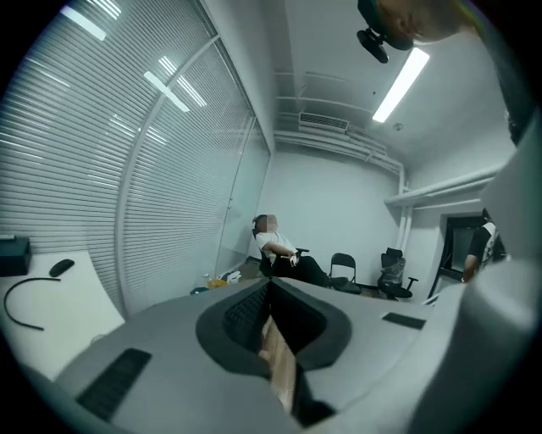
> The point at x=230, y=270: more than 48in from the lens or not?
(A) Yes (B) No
A
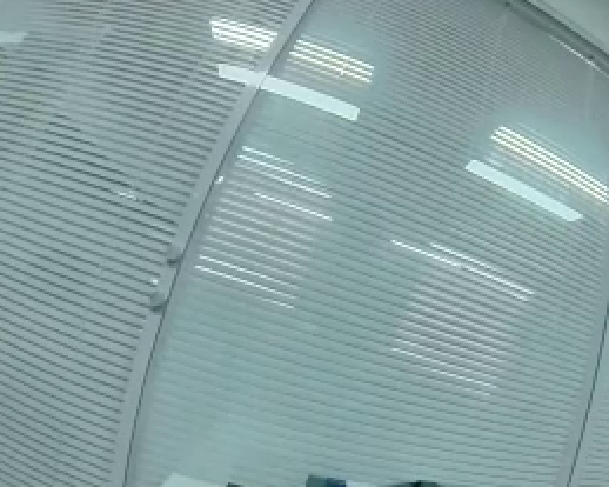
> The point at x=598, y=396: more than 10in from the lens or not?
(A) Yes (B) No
A
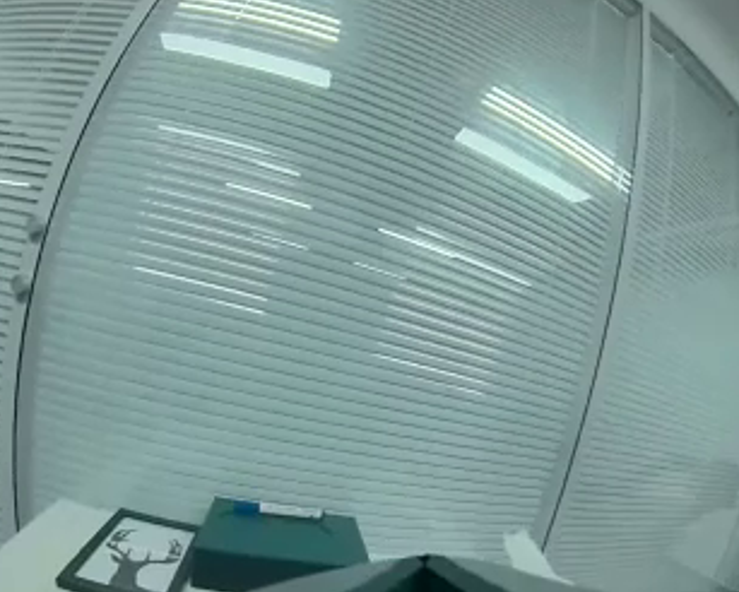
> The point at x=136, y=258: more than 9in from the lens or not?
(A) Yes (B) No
A
